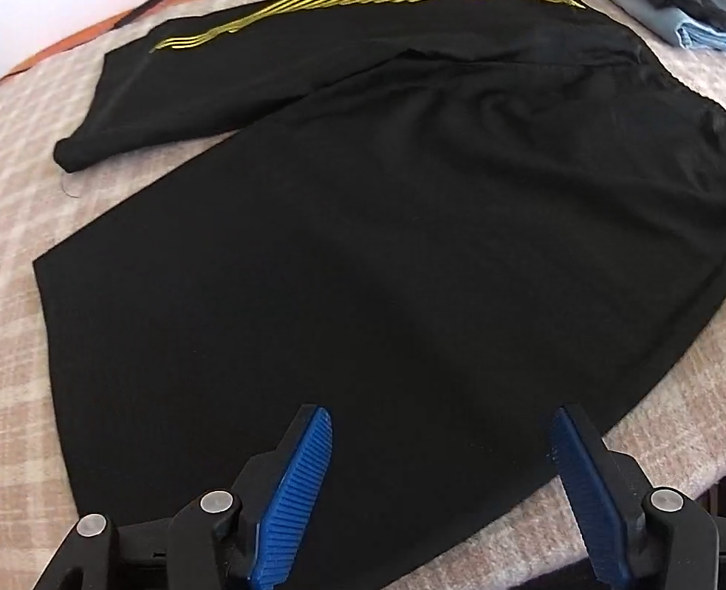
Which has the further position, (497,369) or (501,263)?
(501,263)

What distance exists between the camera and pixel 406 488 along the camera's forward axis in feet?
0.463

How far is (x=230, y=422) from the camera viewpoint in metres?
0.156

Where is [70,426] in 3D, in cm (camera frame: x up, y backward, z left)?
(-5.3, -15.6, 12.6)

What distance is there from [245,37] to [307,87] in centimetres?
13.3

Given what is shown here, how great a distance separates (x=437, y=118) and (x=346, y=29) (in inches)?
5.69

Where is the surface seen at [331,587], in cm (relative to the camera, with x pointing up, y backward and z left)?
(-9.4, -12.5, 1.4)

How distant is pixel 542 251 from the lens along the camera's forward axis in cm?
19.0

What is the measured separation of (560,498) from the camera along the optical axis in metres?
0.137

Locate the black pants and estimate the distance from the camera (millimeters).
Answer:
[376, 216], 202 millimeters

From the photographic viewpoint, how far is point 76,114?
0.990 ft

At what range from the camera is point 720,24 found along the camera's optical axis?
12.35 inches

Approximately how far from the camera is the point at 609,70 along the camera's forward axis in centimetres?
27.8

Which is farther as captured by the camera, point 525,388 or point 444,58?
point 444,58

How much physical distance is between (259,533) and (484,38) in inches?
11.88

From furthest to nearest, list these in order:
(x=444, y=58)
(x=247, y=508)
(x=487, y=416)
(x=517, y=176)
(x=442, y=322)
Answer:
(x=444, y=58) → (x=517, y=176) → (x=442, y=322) → (x=487, y=416) → (x=247, y=508)

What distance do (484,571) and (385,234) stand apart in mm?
141

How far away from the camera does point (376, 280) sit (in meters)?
0.184
